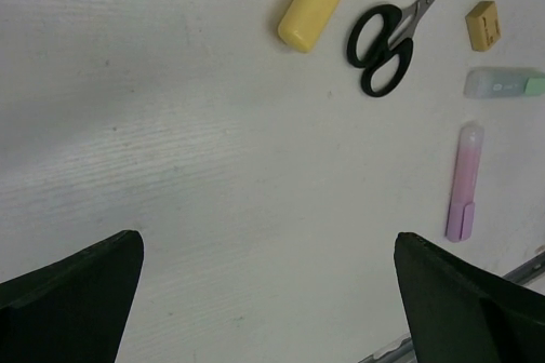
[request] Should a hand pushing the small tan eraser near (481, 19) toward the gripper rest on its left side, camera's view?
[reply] No.
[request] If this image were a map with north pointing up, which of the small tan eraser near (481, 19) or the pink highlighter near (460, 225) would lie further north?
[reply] The small tan eraser.
